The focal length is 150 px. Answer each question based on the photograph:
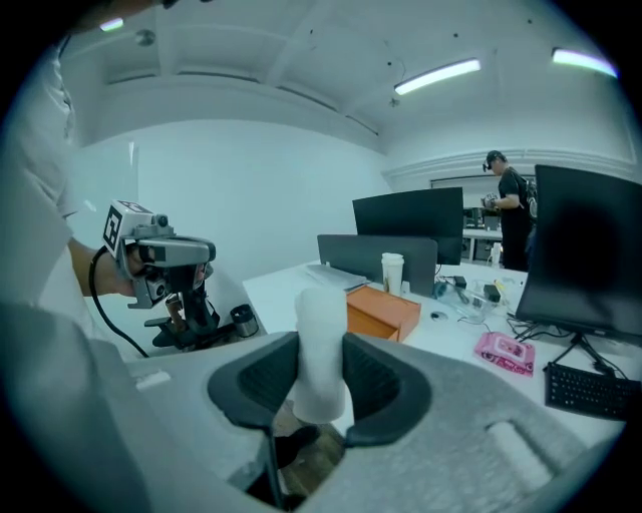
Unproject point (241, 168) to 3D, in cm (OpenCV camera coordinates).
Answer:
(-93.5, -103.5, 148.4)

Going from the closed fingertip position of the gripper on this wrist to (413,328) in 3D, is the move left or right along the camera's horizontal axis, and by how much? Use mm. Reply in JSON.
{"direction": "right", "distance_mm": 312}

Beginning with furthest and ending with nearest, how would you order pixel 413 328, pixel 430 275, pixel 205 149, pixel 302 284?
1. pixel 205 149
2. pixel 302 284
3. pixel 430 275
4. pixel 413 328

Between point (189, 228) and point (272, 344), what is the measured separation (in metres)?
1.822

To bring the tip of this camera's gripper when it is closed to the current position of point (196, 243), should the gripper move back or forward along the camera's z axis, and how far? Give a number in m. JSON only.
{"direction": "forward", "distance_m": 0.053}

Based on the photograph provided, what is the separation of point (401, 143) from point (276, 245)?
3569mm

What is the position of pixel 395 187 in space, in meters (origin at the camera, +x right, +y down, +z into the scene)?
(1.836, -1.747, 3.353)

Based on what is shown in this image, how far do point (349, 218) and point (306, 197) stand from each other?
877 mm

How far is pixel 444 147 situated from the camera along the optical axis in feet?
6.820

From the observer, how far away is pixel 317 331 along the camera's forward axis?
0.098 meters

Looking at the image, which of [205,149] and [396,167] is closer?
[205,149]

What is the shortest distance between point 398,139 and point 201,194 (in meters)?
3.994

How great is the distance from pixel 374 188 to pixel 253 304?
312.0cm

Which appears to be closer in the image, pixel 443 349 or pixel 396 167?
pixel 443 349

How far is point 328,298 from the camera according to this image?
0.350ft

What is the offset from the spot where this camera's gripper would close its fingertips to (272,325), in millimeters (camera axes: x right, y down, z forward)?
(-182, 204, 428)

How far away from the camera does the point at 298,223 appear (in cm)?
198.0

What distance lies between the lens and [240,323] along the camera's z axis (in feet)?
4.791

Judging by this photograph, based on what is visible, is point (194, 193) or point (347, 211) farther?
point (347, 211)

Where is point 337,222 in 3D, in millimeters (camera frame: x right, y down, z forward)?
(249, -560, 2371)

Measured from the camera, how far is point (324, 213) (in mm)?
2213

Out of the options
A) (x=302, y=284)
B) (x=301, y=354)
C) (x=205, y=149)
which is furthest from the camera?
(x=205, y=149)

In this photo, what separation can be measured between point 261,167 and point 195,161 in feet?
2.511

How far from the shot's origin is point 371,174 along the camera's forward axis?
9.251 feet

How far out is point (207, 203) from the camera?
4.366 ft

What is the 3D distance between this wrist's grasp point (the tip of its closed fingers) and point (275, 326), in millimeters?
499

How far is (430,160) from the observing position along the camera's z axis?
2216 millimetres
